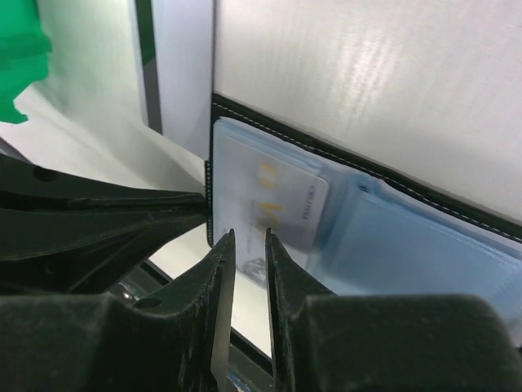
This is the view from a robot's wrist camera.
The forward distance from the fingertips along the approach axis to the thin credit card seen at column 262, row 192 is 14 mm.
